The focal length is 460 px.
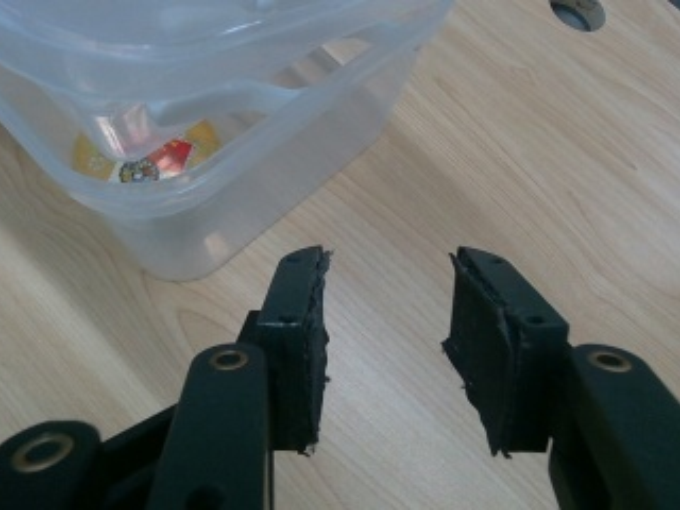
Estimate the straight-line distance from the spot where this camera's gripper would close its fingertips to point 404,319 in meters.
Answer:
0.14

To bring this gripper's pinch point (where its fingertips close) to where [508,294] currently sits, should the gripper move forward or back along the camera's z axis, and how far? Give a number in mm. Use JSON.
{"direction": "back", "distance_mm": 30}

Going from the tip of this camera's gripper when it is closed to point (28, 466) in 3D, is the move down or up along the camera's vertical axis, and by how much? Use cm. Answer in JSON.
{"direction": "down", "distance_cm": 1.8}

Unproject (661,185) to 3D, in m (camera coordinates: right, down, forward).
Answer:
(0.223, -0.048, 0.313)

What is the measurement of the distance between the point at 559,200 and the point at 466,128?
0.250 ft

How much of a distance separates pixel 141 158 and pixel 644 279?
0.984 feet

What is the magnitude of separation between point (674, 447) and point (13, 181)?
28.6cm

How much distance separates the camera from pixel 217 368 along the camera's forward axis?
68mm

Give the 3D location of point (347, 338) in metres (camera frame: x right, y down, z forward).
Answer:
(0.004, 0.043, 0.239)

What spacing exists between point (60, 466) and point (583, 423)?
6.6cm

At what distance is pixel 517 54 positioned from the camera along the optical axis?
33.6 cm

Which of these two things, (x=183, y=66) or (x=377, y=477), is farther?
(x=183, y=66)

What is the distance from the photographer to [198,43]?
28.8 cm

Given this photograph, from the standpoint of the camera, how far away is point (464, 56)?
0.33m

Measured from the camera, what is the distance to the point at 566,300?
268mm

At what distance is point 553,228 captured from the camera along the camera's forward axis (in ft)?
0.94

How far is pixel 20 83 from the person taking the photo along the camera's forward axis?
10.21 inches

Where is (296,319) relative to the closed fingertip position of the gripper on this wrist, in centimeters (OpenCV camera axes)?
(-1.8, 0.4, -3.5)

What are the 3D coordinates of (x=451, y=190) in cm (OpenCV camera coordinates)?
(6.9, -4.0, 28.2)

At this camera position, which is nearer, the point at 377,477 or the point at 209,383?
the point at 209,383

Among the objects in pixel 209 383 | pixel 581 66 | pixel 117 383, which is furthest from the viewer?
pixel 581 66

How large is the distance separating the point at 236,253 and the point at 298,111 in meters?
0.09

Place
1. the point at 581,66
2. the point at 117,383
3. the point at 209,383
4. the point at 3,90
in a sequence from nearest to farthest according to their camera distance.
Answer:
the point at 209,383 < the point at 117,383 < the point at 3,90 < the point at 581,66

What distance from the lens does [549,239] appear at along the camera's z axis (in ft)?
0.92

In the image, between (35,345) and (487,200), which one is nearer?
(35,345)

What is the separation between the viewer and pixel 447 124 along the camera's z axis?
300mm

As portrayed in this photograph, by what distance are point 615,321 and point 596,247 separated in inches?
1.87
